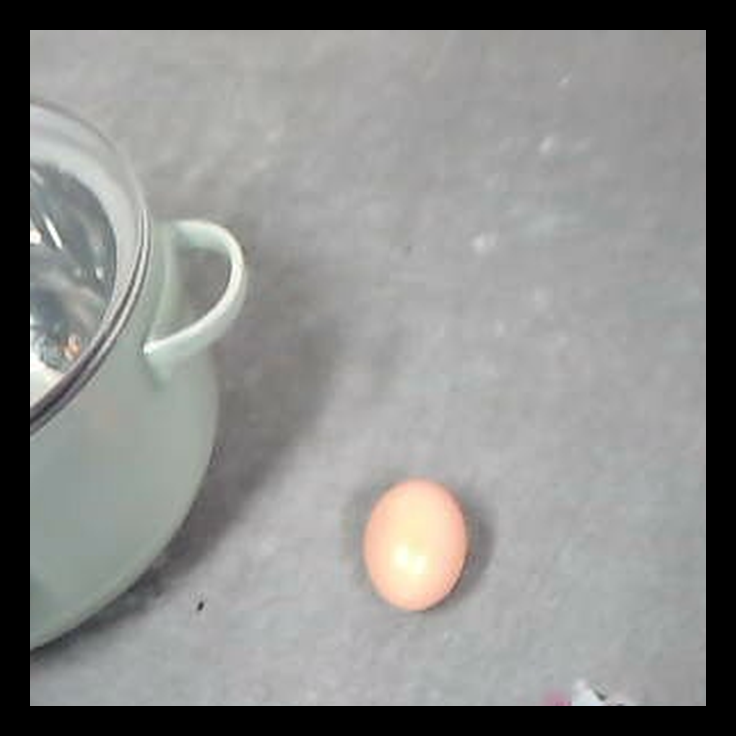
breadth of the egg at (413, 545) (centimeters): 4.5
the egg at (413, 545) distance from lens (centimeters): 41.5
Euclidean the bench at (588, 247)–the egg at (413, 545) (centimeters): 21.7
